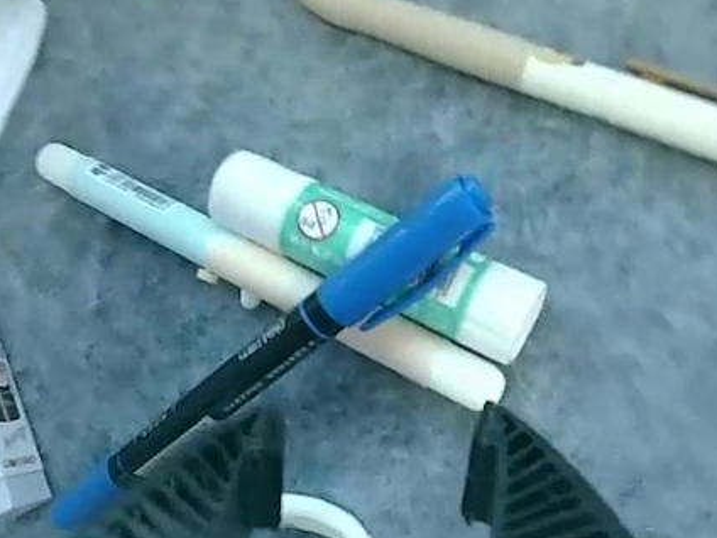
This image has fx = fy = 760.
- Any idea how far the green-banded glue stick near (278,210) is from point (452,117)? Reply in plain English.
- My estimate is 48 millimetres.
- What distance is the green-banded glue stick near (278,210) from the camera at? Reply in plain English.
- 177 millimetres.
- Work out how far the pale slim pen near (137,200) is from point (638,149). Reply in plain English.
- It comes to 123 millimetres.
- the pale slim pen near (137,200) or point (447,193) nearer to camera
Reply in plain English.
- Point (447,193) is the nearer one.
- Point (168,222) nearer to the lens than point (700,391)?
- no
